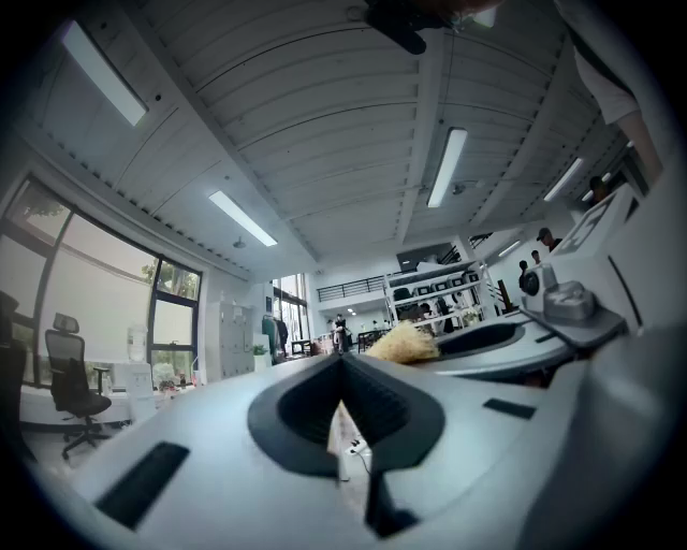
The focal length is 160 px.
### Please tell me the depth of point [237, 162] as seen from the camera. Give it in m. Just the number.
1.22

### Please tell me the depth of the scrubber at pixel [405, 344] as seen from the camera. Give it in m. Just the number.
0.10

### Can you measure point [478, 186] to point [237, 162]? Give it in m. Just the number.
3.04

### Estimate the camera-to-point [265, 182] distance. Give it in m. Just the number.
1.67

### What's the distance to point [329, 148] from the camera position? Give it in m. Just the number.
1.44

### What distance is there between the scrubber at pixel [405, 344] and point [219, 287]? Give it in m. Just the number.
3.79

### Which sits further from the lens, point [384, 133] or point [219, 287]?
point [219, 287]

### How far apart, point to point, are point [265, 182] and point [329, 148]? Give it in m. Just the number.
0.84

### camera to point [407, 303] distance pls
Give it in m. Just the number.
2.63

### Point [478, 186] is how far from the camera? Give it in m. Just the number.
1.73

